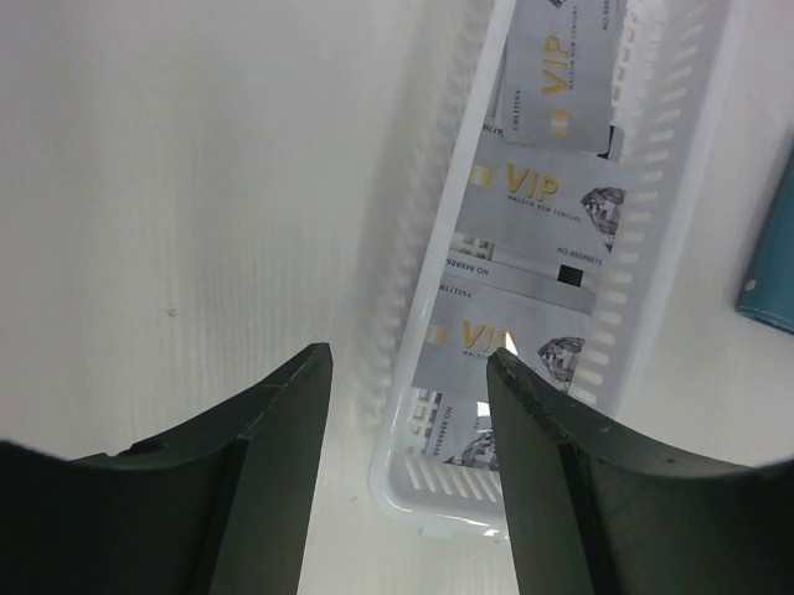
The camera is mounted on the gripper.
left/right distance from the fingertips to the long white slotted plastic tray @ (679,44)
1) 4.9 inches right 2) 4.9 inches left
1
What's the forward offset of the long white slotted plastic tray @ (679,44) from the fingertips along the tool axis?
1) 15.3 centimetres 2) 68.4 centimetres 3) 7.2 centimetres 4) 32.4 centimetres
1
